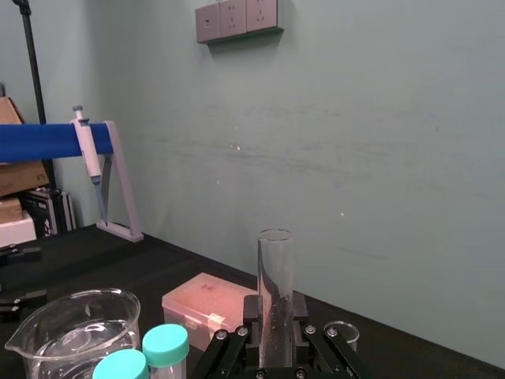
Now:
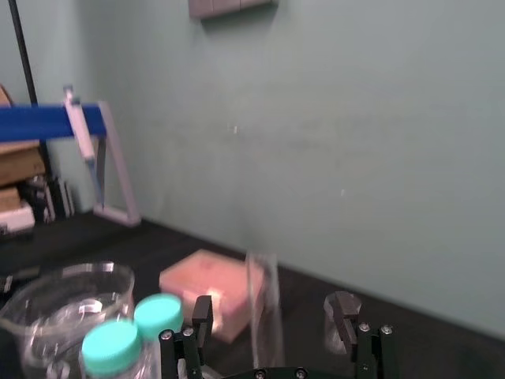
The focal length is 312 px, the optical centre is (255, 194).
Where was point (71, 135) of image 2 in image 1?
[79, 155]
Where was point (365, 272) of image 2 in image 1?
[364, 295]
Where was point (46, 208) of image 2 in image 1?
[48, 219]
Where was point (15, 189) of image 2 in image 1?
[17, 200]
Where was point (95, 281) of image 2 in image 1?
[102, 305]
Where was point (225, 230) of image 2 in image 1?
[225, 248]
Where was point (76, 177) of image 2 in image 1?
[79, 189]
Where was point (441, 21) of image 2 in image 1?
[439, 55]
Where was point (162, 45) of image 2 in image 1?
[170, 66]
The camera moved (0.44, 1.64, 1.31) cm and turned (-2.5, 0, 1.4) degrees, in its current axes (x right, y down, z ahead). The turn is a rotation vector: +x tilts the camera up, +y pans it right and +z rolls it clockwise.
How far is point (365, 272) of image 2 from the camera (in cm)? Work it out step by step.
Match in image 1: (364, 295)
Lens distortion: small
Corrected for the turn = (364, 295) rotated by (2.5, 0, -1.4) degrees = (365, 278)
Shift in y = 278 - 272 = 6 px, too small to triangulate
Depth ~ 75.5 cm
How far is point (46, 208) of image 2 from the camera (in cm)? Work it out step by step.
Match in image 1: (48, 219)
Lens distortion: small
Corrected for the turn = (48, 219) rotated by (2.5, 0, -1.4) degrees = (49, 210)
Shift in x = 49 - 46 = 3 px, too small to triangulate
Depth ~ 152.4 cm
